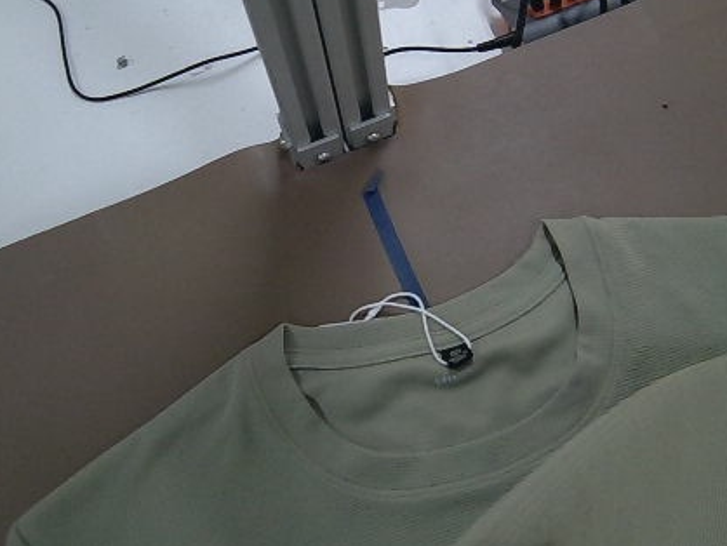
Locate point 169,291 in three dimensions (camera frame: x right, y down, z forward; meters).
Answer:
(-0.112, 0.010, 0.465)

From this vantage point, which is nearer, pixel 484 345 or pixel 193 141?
pixel 484 345

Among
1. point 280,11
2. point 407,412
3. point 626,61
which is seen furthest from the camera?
point 626,61

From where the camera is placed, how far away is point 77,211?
2.021 ft

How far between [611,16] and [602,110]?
73mm

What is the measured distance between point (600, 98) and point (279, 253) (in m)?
0.217

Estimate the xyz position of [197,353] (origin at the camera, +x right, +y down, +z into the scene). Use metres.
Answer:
(-0.092, 0.045, 0.448)

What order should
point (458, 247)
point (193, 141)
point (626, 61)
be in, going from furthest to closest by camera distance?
point (193, 141) > point (626, 61) > point (458, 247)

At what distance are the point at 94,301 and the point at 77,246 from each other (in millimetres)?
39

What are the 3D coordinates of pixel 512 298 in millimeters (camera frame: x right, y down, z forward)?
(81, 14, 442)

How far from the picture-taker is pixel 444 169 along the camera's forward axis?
47.8 centimetres

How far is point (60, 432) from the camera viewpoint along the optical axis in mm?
439

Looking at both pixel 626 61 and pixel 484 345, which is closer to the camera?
pixel 484 345

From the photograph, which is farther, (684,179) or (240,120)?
(240,120)

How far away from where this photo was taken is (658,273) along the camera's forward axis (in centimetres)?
43.9

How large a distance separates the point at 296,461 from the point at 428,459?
0.068 meters

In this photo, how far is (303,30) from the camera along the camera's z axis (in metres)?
0.379

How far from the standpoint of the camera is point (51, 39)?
2.261 ft

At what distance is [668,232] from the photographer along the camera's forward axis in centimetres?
44.6

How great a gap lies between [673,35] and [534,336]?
221mm

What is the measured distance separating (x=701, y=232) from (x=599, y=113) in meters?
0.094

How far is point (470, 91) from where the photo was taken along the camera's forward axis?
49.7 cm

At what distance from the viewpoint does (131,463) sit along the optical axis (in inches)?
16.84
